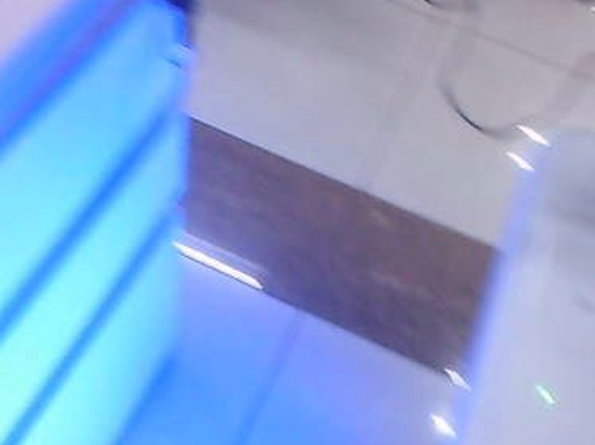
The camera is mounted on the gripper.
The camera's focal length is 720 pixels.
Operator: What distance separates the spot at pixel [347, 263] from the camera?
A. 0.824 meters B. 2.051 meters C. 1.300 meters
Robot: C. 1.300 meters
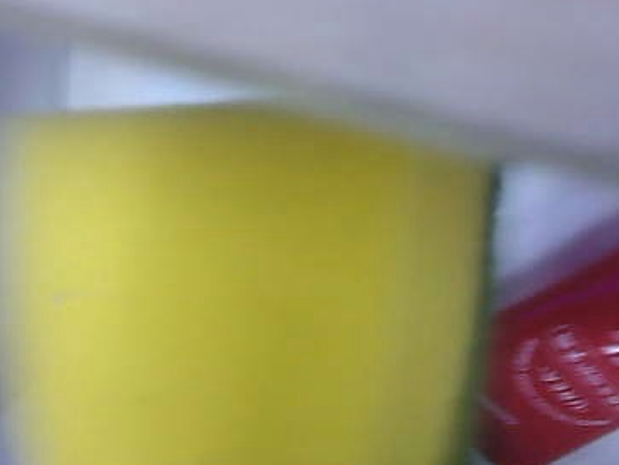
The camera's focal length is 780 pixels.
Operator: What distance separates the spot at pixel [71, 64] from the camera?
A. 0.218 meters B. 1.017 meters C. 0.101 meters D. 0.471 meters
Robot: A. 0.218 meters
